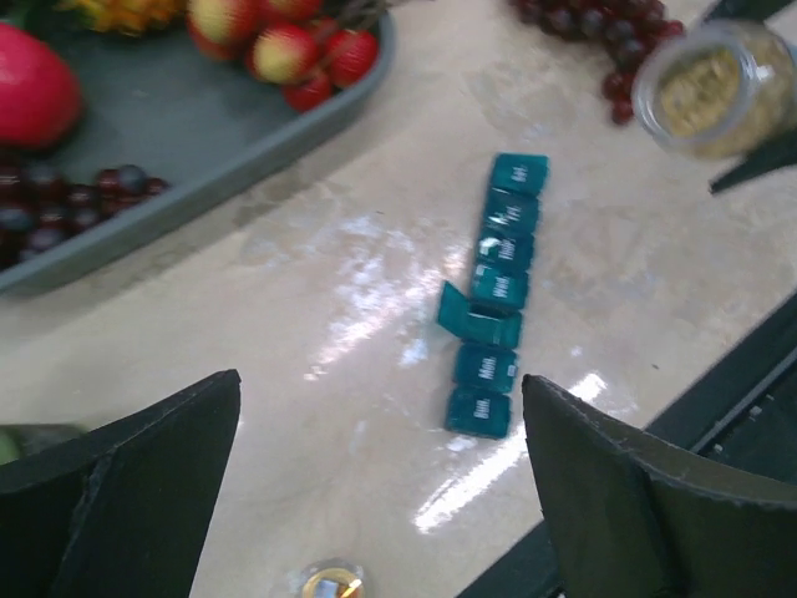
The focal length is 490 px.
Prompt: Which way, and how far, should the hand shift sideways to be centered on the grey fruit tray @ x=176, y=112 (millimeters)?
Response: 164 millimeters to the left, roughly.

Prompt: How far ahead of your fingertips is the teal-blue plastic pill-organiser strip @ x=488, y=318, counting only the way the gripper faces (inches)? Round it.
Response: The teal-blue plastic pill-organiser strip @ x=488, y=318 is 5 inches ahead.

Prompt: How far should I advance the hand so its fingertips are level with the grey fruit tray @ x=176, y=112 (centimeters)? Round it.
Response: 27 centimeters ahead.

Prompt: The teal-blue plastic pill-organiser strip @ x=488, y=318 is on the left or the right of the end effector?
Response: For the teal-blue plastic pill-organiser strip @ x=488, y=318, it's right.

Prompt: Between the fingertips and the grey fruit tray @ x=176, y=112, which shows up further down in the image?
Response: In the image, the fingertips appear further down.

